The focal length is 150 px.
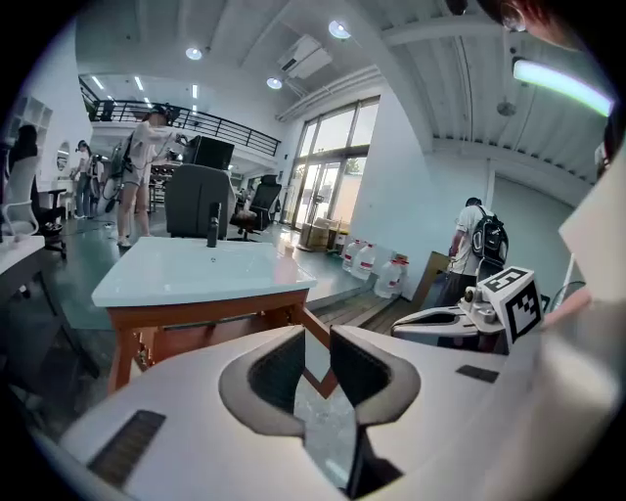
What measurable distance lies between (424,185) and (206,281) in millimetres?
3023

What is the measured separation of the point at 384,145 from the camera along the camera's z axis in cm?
242.2

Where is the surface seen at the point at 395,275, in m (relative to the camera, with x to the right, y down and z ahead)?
(1.103, 0.273, 1.826)

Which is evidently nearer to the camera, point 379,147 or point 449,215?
point 449,215

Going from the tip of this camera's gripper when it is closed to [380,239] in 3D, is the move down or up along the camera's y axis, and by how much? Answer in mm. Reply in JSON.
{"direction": "up", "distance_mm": 351}

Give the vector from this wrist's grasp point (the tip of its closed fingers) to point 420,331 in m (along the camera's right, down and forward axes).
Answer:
(0.122, 0.040, 0.036)

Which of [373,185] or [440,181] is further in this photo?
[373,185]

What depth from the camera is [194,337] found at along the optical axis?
485 mm

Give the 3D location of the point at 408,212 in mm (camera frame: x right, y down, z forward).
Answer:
(1649, -734, 2262)

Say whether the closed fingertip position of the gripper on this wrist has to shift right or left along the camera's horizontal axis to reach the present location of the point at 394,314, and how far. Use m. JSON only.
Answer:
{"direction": "right", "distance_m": 1.037}

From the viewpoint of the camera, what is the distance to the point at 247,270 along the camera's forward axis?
1.654 feet

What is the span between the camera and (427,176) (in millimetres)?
1966

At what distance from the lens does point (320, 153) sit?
406.0 centimetres

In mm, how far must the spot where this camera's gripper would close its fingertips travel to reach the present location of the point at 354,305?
1557

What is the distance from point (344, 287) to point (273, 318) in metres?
1.12

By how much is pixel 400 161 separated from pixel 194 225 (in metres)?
3.20

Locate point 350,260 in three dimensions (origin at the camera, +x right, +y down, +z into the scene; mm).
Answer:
(585, 90, 2271)

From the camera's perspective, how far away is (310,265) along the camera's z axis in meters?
2.15

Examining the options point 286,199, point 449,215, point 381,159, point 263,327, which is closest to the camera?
point 263,327

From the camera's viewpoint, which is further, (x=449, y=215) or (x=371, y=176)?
(x=371, y=176)

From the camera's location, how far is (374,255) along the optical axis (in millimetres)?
2084

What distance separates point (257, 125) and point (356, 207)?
514.1 centimetres

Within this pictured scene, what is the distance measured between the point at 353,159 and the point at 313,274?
127.95 inches

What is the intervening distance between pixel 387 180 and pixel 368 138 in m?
1.53

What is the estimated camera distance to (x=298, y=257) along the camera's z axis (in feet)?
7.74

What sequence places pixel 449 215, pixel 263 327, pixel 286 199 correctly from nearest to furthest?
pixel 263 327 → pixel 449 215 → pixel 286 199

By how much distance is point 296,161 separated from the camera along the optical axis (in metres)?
4.83
